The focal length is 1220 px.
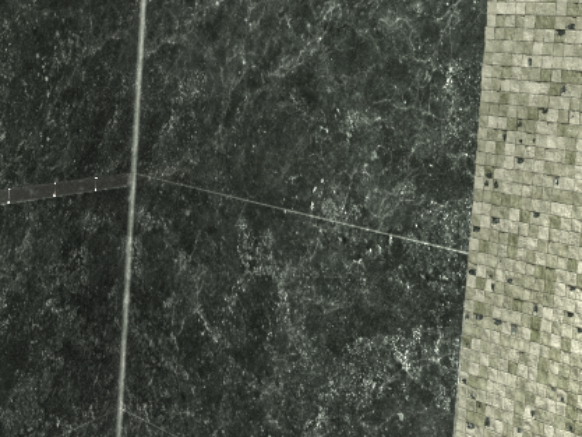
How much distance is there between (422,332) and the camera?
211 centimetres

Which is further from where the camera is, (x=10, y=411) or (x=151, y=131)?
(x=151, y=131)

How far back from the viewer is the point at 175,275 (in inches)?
106

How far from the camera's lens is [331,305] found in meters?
2.29

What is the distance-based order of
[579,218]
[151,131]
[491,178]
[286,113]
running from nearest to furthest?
[579,218] → [491,178] → [286,113] → [151,131]

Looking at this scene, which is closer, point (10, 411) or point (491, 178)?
point (491, 178)

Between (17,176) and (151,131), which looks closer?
(17,176)

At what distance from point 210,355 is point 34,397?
1.20ft

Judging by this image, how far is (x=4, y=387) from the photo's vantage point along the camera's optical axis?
2.48m

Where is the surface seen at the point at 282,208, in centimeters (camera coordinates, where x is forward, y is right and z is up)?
(239, -1, 2)

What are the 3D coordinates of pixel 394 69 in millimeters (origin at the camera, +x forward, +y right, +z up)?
(2132, 183, 263)

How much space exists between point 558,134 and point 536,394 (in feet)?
1.35

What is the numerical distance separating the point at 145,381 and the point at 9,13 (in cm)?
91

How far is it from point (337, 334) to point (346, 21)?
0.58 m

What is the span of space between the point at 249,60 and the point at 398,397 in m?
0.75

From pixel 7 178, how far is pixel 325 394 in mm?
739

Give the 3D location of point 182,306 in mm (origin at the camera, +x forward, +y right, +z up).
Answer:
(2674, -233, -189)

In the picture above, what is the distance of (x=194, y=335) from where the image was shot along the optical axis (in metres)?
2.64

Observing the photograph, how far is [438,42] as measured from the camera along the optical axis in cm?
205

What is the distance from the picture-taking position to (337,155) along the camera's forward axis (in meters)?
2.26

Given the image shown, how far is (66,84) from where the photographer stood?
253cm

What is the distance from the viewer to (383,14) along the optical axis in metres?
2.15

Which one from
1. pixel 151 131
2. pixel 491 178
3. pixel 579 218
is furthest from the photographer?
pixel 151 131
